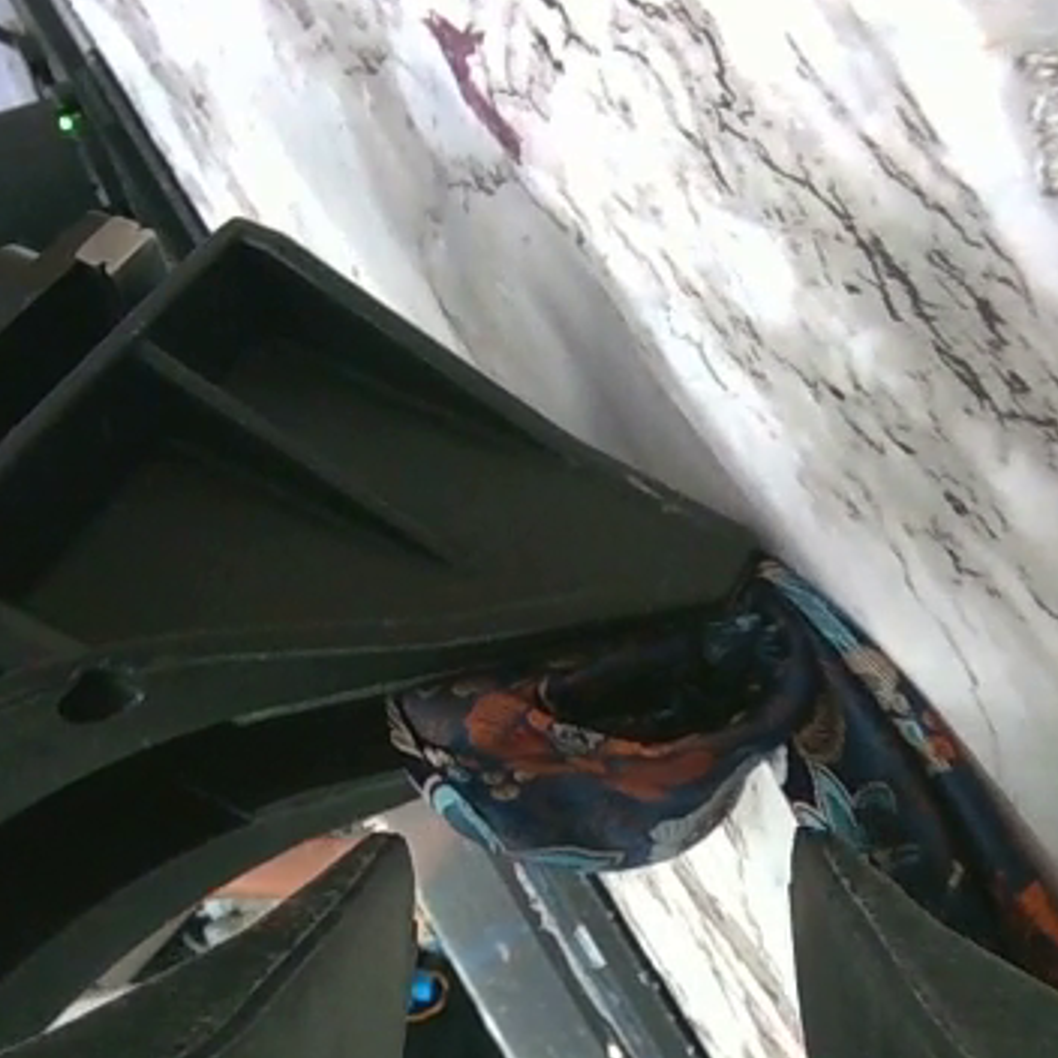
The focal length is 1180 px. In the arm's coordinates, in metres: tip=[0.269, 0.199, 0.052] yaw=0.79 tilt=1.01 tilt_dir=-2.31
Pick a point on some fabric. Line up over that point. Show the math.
Fabric: at (602, 755)
Where the gripper would land: (634, 838)
Offset right in the image: about -0.008 m
Offset up in the image: about 0.007 m
Image right, in the arm's axes = (cos(yaw), sin(yaw)) = (cos(0.79), sin(0.79)) = (0.704, 0.710)
Image up, in the arm's axes = (-sin(yaw), cos(yaw)) = (-0.710, 0.704)
Move = offset right * image right + offset up * image up = -0.008 * (0.704, 0.710) + 0.007 * (-0.710, 0.704) = (-0.011, -0.001) m
Goal = tip + move = (0.269, 0.199) + (-0.011, -0.001) = (0.258, 0.198) m
Distance to move = sqrt((-0.011)^2 + (-0.001)^2) = 0.011 m
Lined up before the move (within 0.02 m)? 0.011 < 0.02, so yes
